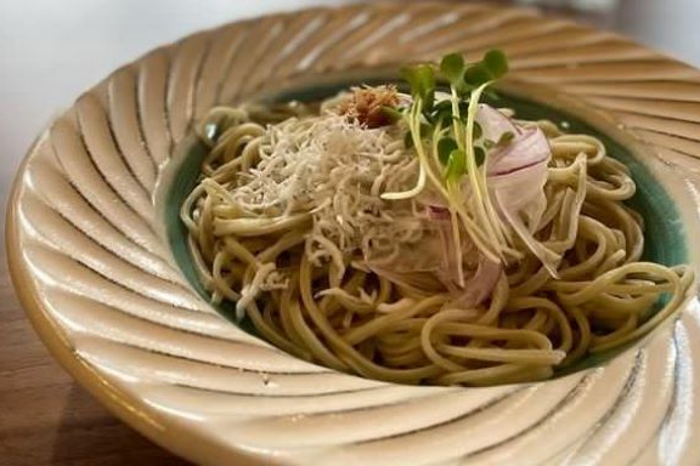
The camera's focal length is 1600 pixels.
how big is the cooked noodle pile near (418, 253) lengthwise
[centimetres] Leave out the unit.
16.2
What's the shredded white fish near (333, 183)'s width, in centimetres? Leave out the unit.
5.5
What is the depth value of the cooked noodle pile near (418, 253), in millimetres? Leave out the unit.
505
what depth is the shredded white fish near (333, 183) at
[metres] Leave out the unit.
0.508
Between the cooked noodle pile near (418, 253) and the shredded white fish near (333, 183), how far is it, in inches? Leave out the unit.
1.4
